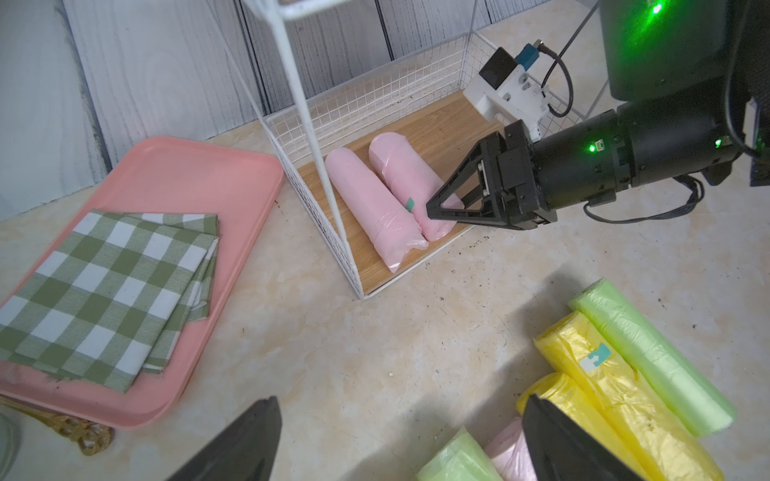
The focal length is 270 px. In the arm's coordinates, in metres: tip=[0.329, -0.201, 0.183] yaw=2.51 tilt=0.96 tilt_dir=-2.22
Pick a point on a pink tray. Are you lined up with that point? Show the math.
Pink tray: at (175, 176)
Going straight down, the gripper lands at: (392, 408)
Offset right in the picture ≈ -0.282 m
Offset up in the picture ≈ 0.250 m
Picture right, in the arm's axes = (cos(yaw), sin(yaw)) = (cos(2.51), sin(2.51)) = (-0.807, 0.590)
Picture up, in the arm's axes = (-sin(yaw), cos(yaw)) = (-0.590, -0.807)
Move = offset right · picture right + offset up · picture up = -0.282 · (-0.807, 0.590) + 0.250 · (-0.590, -0.807) = (0.080, -0.368) m
Target = tip + move = (0.329, -0.201) + (0.080, -0.368) = (0.409, -0.569) m
Distance to move = √(0.080² + (-0.368)²) = 0.377 m
Lined up (within 0.02 m)? 0.377 ≥ 0.02, so no
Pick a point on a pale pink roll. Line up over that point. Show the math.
Pale pink roll: at (391, 227)
Going straight down, the gripper lands at: (392, 408)
Offset right in the picture ≈ -0.001 m
Offset up in the picture ≈ 0.143 m
Picture right, in the arm's axes = (cos(yaw), sin(yaw)) = (cos(2.51), sin(2.51)) = (-0.807, 0.590)
Picture up, in the arm's axes = (-sin(yaw), cos(yaw)) = (-0.590, -0.807)
Move = offset right · picture right + offset up · picture up = -0.001 · (-0.807, 0.590) + 0.143 · (-0.590, -0.807) = (-0.084, -0.116) m
Target = tip + move = (0.329, -0.201) + (-0.084, -0.116) = (0.245, -0.317) m
Distance to move = √((-0.084)² + (-0.116)²) = 0.143 m
Already lined up (within 0.02 m)? 0.143 ≥ 0.02, so no
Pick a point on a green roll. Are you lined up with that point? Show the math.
Green roll: at (688, 393)
Going straight down, the gripper lands at: (392, 408)
Offset right in the picture ≈ 0.233 m
Offset up in the picture ≈ 0.008 m
Picture right, in the arm's axes = (cos(yaw), sin(yaw)) = (cos(2.51), sin(2.51)) = (-0.807, 0.590)
Picture up, in the arm's axes = (-sin(yaw), cos(yaw)) = (-0.590, -0.807)
Move = offset right · picture right + offset up · picture up = 0.233 · (-0.807, 0.590) + 0.008 · (-0.590, -0.807) = (-0.193, 0.131) m
Target = tip + move = (0.329, -0.201) + (-0.193, 0.131) = (0.136, -0.070) m
Distance to move = √((-0.193)² + 0.131²) = 0.233 m
Lined up (within 0.02 m)? 0.233 ≥ 0.02, so no
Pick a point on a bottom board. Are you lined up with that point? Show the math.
Bottom board: at (447, 126)
Going straight down, the gripper lands at: (392, 408)
Offset right in the picture ≈ 0.079 m
Offset up in the picture ≈ 0.329 m
Picture right, in the arm's axes = (cos(yaw), sin(yaw)) = (cos(2.51), sin(2.51)) = (-0.807, 0.590)
Picture up, in the arm's axes = (-sin(yaw), cos(yaw)) = (-0.590, -0.807)
Move = offset right · picture right + offset up · picture up = 0.079 · (-0.807, 0.590) + 0.329 · (-0.590, -0.807) = (-0.258, -0.219) m
Target = tip + move = (0.329, -0.201) + (-0.258, -0.219) = (0.071, -0.420) m
Distance to move = √((-0.258)² + (-0.219)²) = 0.338 m
Lined up (within 0.02 m)? 0.338 ≥ 0.02, so no
